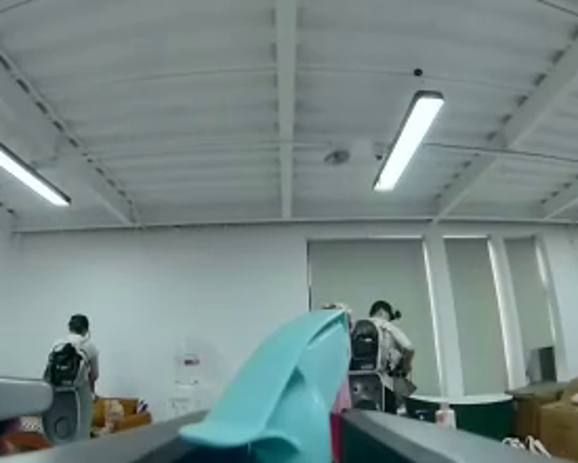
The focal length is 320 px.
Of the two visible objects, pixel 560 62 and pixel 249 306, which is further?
pixel 249 306

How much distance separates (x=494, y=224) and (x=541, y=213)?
0.70 metres

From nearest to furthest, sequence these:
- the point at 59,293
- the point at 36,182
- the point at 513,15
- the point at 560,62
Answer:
the point at 513,15 < the point at 560,62 < the point at 36,182 < the point at 59,293

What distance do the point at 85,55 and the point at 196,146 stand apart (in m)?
1.15

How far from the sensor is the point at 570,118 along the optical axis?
2140mm

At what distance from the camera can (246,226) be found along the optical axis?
3.78m

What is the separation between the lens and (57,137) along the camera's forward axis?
7.490ft

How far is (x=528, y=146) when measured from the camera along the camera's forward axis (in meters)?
2.57

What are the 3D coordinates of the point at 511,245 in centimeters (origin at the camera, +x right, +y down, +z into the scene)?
(299.2, 14.2, 372.5)

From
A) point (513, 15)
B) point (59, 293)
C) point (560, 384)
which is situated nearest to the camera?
point (513, 15)

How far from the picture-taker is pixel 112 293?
134.32 inches

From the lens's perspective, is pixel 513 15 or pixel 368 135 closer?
pixel 513 15

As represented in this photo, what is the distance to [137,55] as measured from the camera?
175.4 centimetres

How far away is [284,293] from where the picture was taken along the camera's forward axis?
348.6cm

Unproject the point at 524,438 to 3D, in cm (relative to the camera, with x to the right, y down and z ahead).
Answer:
(233.0, 201.3, 229.6)

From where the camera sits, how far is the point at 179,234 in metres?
3.71

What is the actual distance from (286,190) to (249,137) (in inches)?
27.86

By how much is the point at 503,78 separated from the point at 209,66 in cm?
201.3

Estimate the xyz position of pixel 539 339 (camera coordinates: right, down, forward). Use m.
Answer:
(3.186, 1.331, 3.241)

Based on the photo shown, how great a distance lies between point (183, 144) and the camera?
8.586ft

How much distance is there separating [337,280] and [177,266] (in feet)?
6.15

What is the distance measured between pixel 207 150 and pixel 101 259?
2057mm
